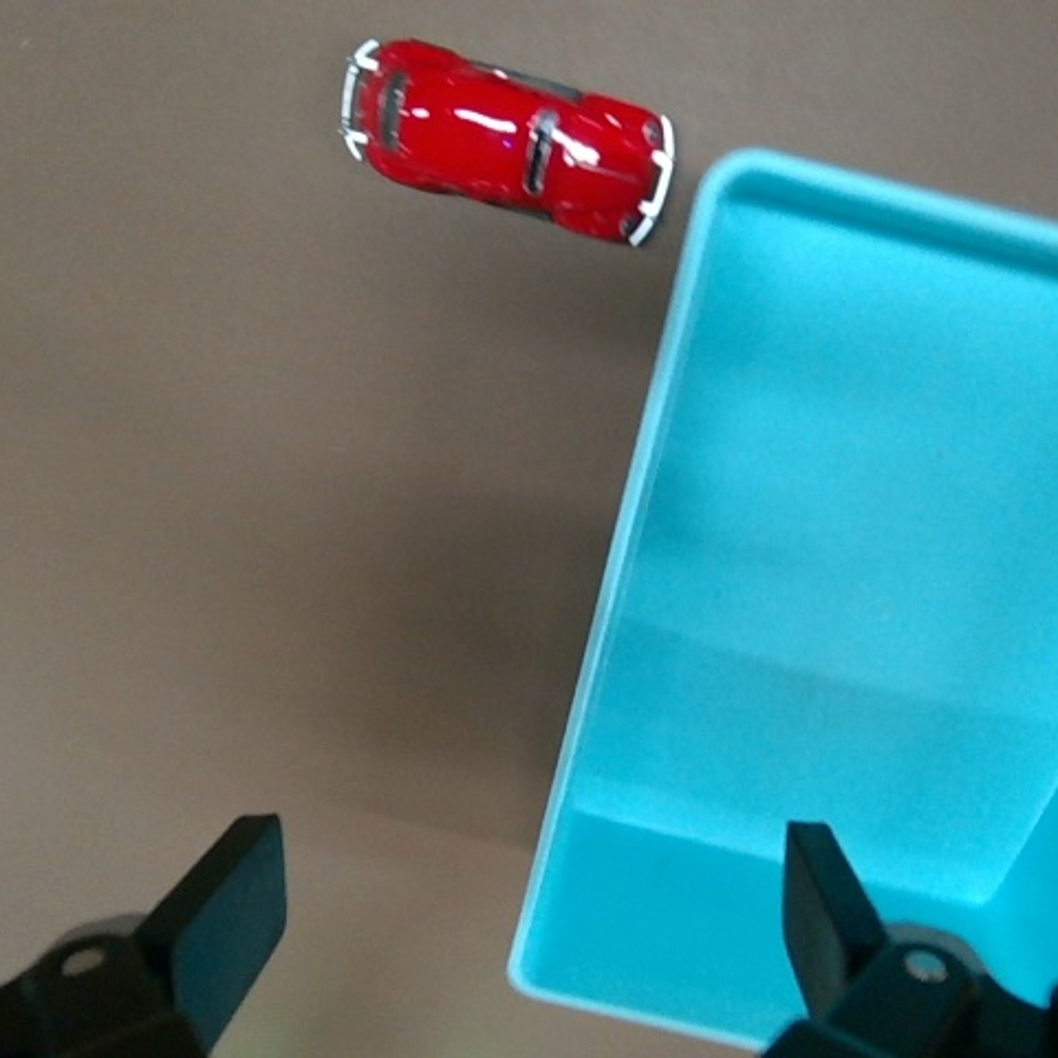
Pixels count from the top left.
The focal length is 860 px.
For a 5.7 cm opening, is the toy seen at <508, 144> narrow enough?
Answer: yep
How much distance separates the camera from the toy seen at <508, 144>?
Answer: 11.1 in
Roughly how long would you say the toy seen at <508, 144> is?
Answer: 4.7 in
